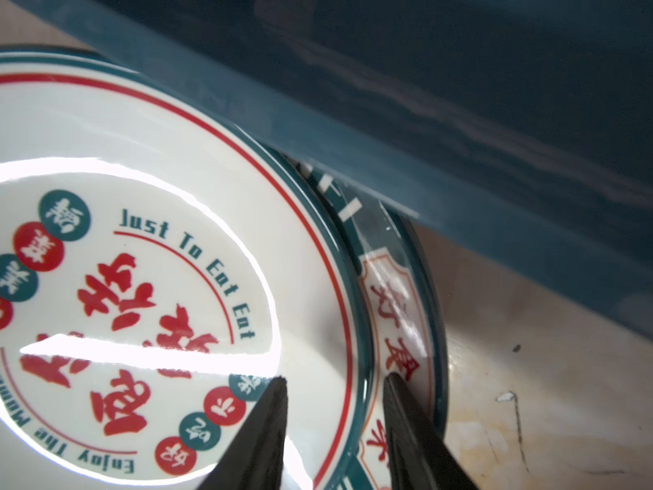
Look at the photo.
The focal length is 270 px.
point (98,323) distance from viewpoint: 0.119 meters.
point (545,316) distance to camera: 0.100 meters.
camera distance difference point (477,295) vs point (547,92): 0.025 meters.
distance camera to point (245,387): 0.115 meters.
